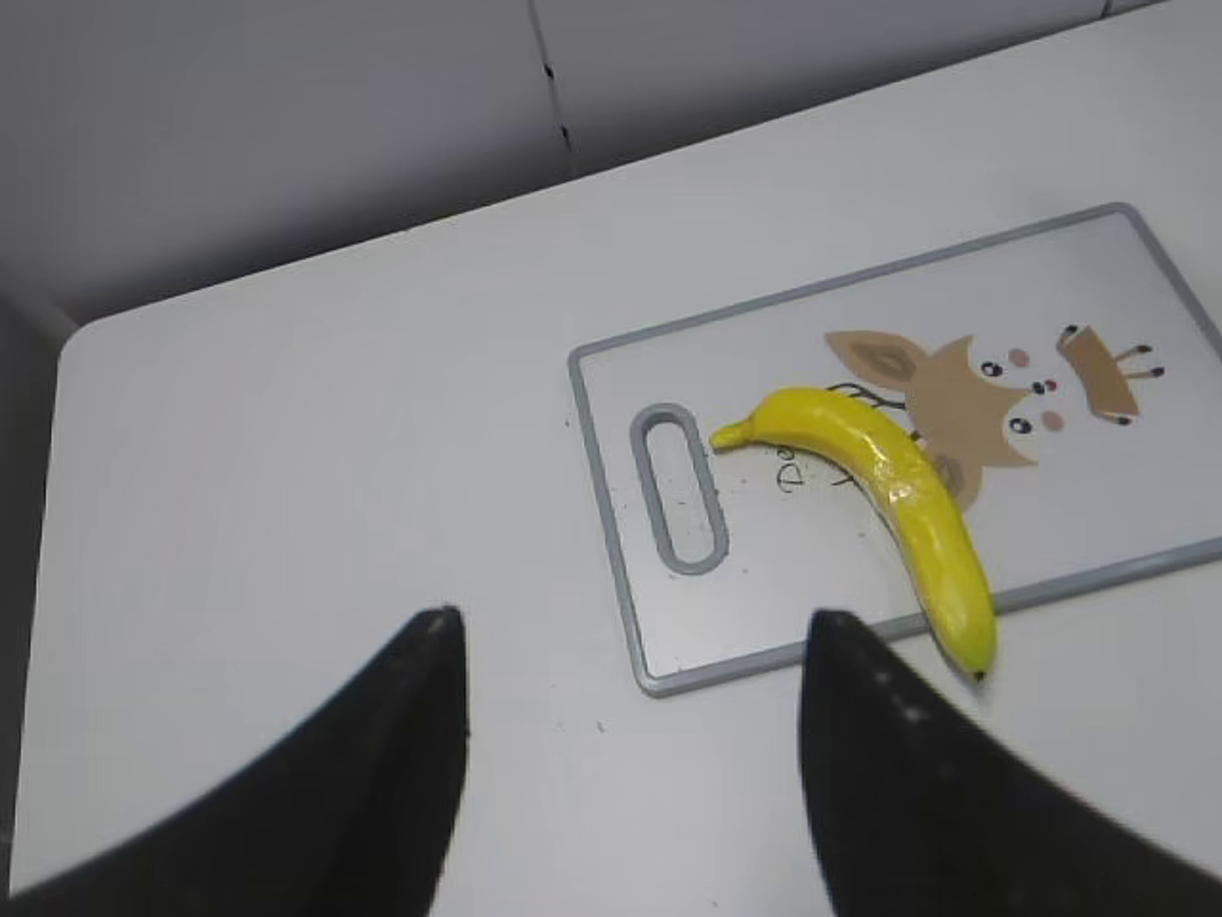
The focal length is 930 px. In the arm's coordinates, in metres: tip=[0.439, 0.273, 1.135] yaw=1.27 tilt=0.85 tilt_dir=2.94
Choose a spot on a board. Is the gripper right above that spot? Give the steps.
Board: pixel (659, 633)
Going straight down, the gripper lands at: (707, 863)
Error right in the picture ~ -0.021 m
Error up in the picture ~ 0.113 m
Picture right, in the arm's axes = (cos(yaw), sin(yaw)) = (cos(1.27), sin(1.27)) = (0.296, 0.955)
Picture up, in the arm's axes = (-sin(yaw), cos(yaw)) = (-0.955, 0.296)
Move = error right * picture right + error up * picture up = -0.021 * (0.296, 0.955) + 0.113 * (-0.955, 0.296) = (-0.114, 0.013) m
New position = tip + move = (0.439, 0.273) + (-0.114, 0.013) = (0.325, 0.286) m
Length of the move = sqrt((-0.114)**2 + 0.013**2) = 0.115 m
Lined up (within 0.02 m)? 0.115 >= 0.02, so no
